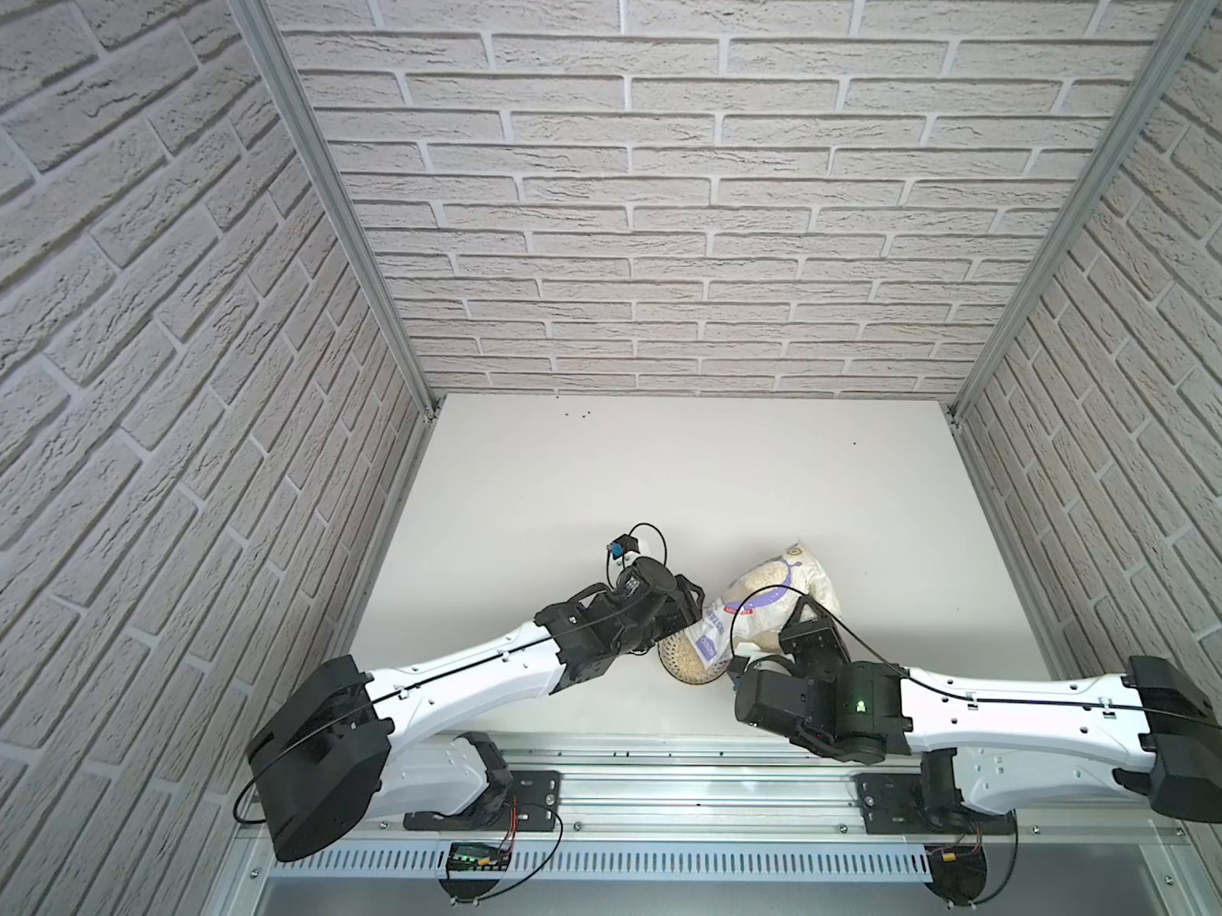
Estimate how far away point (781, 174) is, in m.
0.879
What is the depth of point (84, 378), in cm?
51.5
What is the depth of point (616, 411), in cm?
123.1
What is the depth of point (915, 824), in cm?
73.3
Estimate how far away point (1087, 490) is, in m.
0.892
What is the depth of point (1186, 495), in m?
0.721
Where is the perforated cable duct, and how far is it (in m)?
(423, 860), 0.712 m
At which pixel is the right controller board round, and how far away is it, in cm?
(959, 872), 70.3 cm
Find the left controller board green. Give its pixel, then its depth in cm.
(462, 856), 73.3 cm
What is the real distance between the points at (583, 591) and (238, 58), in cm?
80.8
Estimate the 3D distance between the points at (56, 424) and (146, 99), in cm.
35.0
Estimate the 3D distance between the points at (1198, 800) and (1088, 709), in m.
0.090
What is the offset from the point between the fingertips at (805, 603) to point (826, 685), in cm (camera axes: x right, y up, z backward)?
-2.3, -4.0, 17.8
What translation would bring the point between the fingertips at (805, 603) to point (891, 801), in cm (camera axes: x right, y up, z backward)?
11.1, -26.2, 1.3
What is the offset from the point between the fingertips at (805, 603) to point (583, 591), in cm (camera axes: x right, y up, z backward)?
-28.6, 4.1, 10.7
